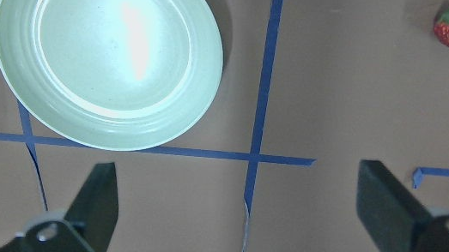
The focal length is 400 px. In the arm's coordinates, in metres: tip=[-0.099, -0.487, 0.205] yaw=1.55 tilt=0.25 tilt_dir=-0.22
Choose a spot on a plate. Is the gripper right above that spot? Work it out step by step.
Plate: at (108, 43)
Where the gripper would land: (237, 12)
Offset right in the image ≈ -0.113 m
Offset up in the image ≈ -0.025 m
Image right, in the arm's axes = (cos(yaw), sin(yaw)) = (cos(1.55), sin(1.55)) = (0.021, 1.000)
Image up, in the arm's axes = (-sin(yaw), cos(yaw)) = (-1.000, 0.021)
Move = offset right * image right + offset up * image up = -0.113 * (0.021, 1.000) + (-0.025) * (-1.000, 0.021) = (0.023, -0.114) m
New position = tip + move = (-0.099, -0.487) + (0.023, -0.114) = (-0.076, -0.601) m
Length of the move = sqrt(0.023^2 + (-0.114)^2) = 0.116 m
Lined up (within 0.02 m)? 0.116 >= 0.02, so no
